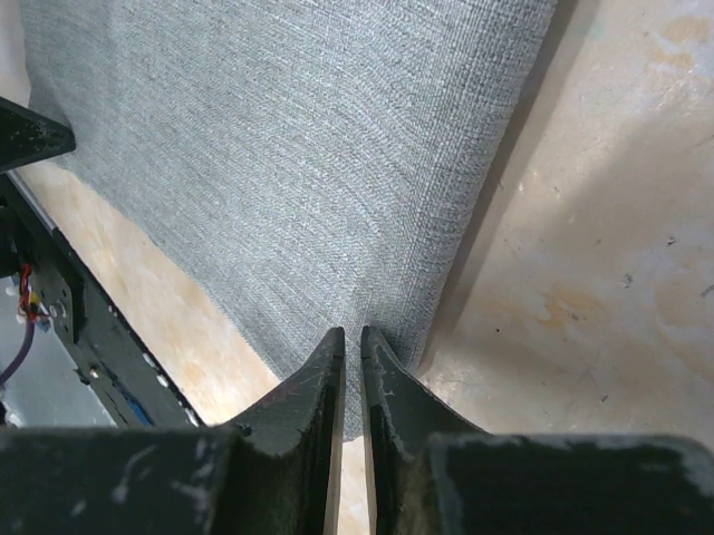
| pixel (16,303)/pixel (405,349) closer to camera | pixel (405,349) |
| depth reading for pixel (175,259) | 21.8 centimetres |
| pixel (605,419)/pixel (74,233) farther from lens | pixel (74,233) |
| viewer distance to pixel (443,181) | 11.6 centimetres |
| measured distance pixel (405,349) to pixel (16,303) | 51.3 centimetres |
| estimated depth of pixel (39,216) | 36.0 centimetres |
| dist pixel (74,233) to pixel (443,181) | 29.4 centimetres |
